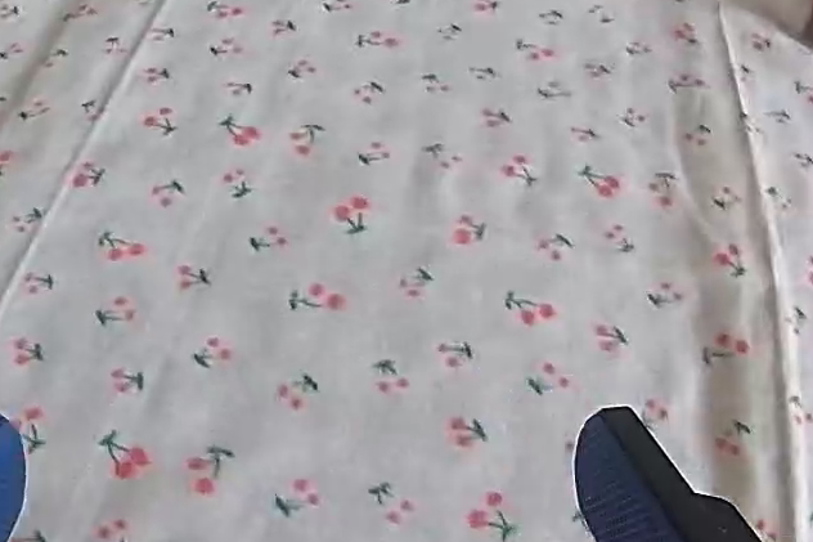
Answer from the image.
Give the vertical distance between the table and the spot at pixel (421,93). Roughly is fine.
roughly 0.00 metres
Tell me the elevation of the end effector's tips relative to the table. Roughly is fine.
roughly 0.12 metres
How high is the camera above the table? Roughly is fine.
roughly 0.24 metres
